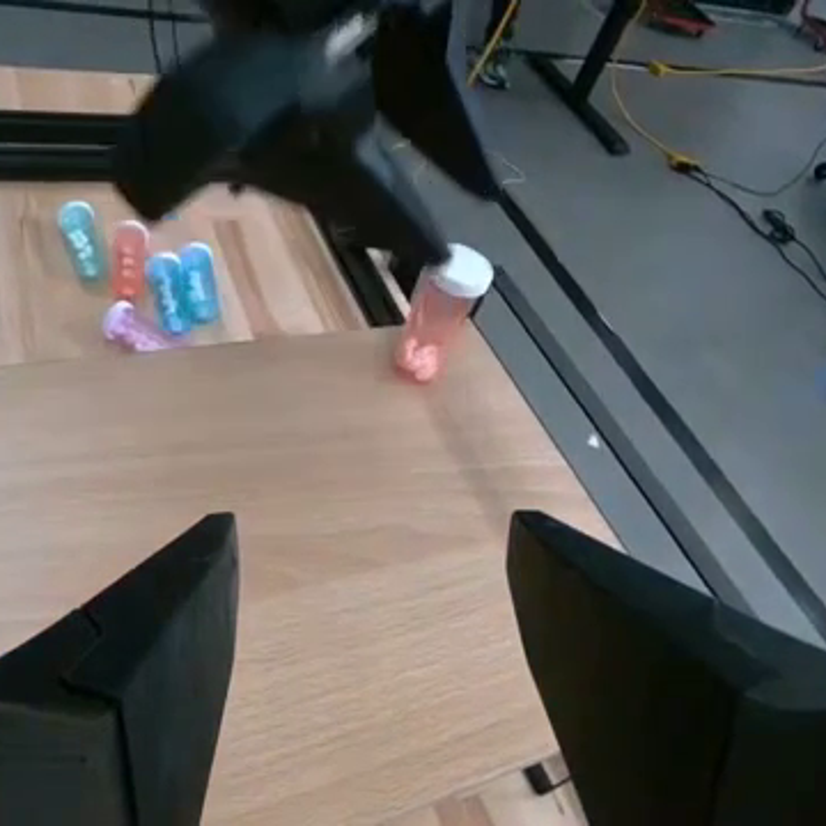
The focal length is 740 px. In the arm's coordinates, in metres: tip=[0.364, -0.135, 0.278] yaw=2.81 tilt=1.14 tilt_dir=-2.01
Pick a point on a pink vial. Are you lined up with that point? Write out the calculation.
Pink vial: at (129, 329)
Spot straight below the gripper: (237, 812)
Offset right in the image ≈ -0.081 m
Offset up in the image ≈ 0.324 m
Image right, in the arm's axes = (cos(yaw), sin(yaw)) = (cos(2.81), sin(2.81)) = (-0.946, 0.326)
Image up, in the arm's axes = (-sin(yaw), cos(yaw)) = (-0.326, -0.946)
Move = offset right × image right + offset up × image up = -0.081 × (-0.946, 0.326) + 0.324 × (-0.326, -0.946) = (-0.029, -0.333) m
Goal = tip + move = (0.364, -0.135) + (-0.029, -0.333) = (0.335, -0.468) m
Length of the move = √((-0.029)² + (-0.333)²) = 0.334 m
Lined up (within 0.02 m)? 0.334 ≥ 0.02, so no
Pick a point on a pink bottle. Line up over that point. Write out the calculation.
Pink bottle: at (455, 283)
Spot straight below the gripper: (237, 812)
Offset right in the image ≈ 0.063 m
Offset up in the image ≈ 0.180 m
Image right, in the arm's axes = (cos(yaw), sin(yaw)) = (cos(2.81), sin(2.81)) = (-0.946, 0.326)
Image up, in the arm's axes = (-sin(yaw), cos(yaw)) = (-0.326, -0.946)
Move = offset right × image right + offset up × image up = 0.063 × (-0.946, 0.326) + 0.180 × (-0.326, -0.946) = (-0.118, -0.150) m
Goal = tip + move = (0.364, -0.135) + (-0.118, -0.150) = (0.246, -0.285) m
Length of the move = √((-0.118)² + (-0.150)²) = 0.191 m
Lined up before the move (within 0.02 m)? 0.191 ≥ 0.02, so no
